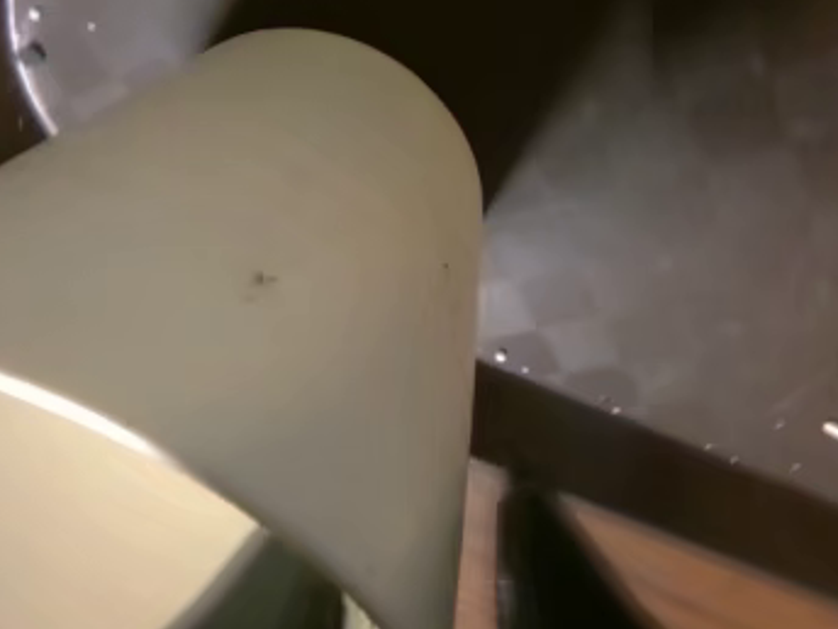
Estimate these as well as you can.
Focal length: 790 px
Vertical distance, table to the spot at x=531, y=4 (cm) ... 0.0
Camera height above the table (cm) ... 11.1
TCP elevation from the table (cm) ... 5.5
